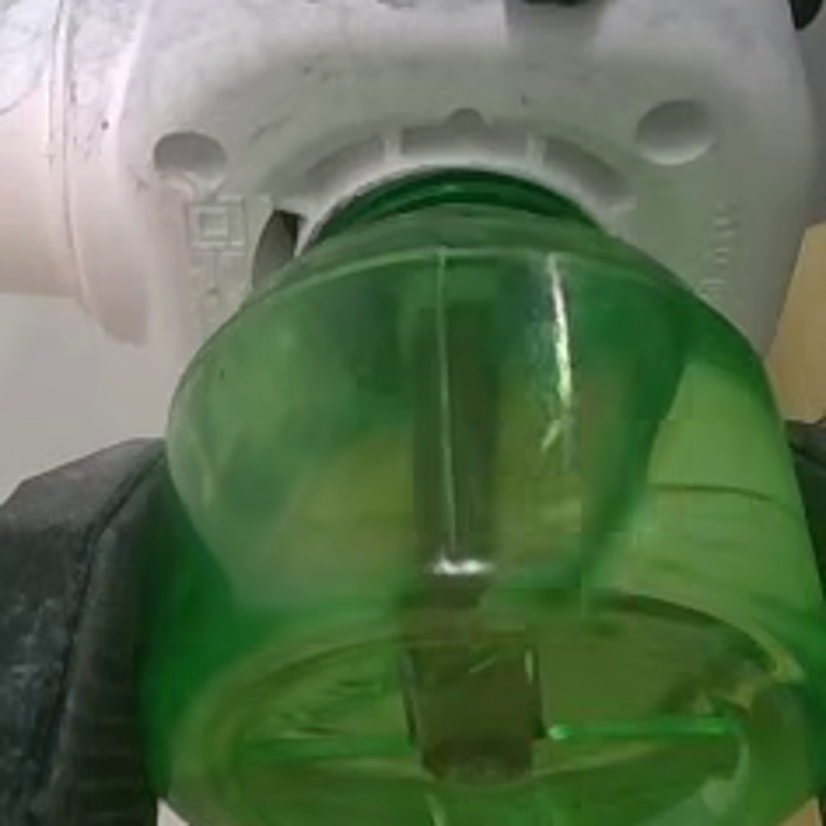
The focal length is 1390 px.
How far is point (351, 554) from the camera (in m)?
0.08
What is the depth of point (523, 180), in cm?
9.6
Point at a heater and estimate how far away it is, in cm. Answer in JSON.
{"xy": [425, 50], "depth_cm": 9.6}
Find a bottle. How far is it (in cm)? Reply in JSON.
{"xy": [470, 610], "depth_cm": 7.4}
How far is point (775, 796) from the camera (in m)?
0.08
